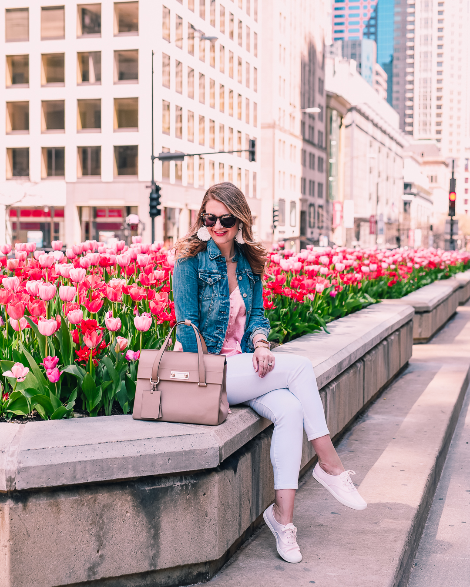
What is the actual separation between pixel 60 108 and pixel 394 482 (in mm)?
45950

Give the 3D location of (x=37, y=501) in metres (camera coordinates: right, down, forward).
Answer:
(-0.77, 0.81, 2.93)

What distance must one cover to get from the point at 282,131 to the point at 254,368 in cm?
7327

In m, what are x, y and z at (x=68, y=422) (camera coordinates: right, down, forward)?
(-0.73, 0.57, 3.33)

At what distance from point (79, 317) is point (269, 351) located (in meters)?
0.96

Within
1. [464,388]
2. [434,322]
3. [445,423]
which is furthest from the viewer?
[434,322]

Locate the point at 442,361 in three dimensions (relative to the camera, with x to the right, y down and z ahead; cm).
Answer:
(250, 82, 914)

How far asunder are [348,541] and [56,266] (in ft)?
9.38

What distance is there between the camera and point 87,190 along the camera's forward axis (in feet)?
154

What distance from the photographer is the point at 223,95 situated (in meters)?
57.3

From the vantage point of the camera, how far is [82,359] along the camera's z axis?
3.79 meters

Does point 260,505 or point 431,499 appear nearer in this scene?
point 260,505

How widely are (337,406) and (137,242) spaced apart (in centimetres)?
352

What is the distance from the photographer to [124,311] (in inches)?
190

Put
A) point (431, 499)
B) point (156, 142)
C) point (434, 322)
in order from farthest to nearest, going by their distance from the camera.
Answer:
point (156, 142) → point (434, 322) → point (431, 499)

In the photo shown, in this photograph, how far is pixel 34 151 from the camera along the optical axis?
47000 mm

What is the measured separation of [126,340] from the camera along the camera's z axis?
378cm

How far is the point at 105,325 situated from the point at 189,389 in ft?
3.98

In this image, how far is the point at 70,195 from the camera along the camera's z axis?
154ft

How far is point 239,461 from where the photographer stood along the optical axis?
11.4 ft

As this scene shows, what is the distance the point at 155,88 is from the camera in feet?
149

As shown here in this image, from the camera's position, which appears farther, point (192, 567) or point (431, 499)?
point (431, 499)

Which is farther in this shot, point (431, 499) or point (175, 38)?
point (175, 38)
